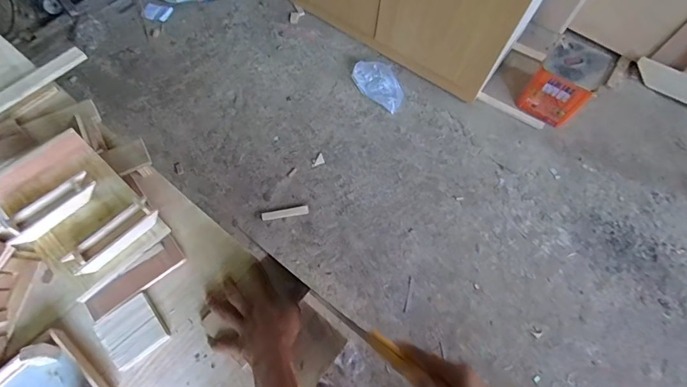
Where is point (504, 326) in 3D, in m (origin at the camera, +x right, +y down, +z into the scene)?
(0.600, 0.498, 1.354)

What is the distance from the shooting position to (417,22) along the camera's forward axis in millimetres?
1554

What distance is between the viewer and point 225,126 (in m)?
1.668

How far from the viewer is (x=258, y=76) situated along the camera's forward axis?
1782 millimetres

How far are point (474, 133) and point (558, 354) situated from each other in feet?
3.134

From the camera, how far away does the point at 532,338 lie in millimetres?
1346

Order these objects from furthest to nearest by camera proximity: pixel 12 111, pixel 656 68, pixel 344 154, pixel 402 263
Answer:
pixel 656 68, pixel 344 154, pixel 402 263, pixel 12 111

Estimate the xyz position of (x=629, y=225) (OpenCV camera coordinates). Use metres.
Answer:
(1.217, 0.134, 1.539)

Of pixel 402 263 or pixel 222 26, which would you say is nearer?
pixel 402 263

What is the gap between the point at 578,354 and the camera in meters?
1.340

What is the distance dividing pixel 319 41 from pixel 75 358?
174.4 centimetres

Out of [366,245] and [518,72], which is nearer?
[366,245]

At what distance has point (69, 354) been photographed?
51.4 cm

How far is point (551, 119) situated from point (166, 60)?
6.233 ft

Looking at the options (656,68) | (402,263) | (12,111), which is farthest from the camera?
(656,68)

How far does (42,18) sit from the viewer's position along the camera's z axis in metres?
1.904

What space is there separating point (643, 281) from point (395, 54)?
4.707 ft

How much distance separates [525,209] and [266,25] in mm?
1570

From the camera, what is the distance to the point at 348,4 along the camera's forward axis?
167.4 cm

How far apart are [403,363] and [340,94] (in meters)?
1.481

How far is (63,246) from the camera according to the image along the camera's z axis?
0.512 m

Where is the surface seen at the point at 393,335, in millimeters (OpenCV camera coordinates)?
(185, 523, 1334)
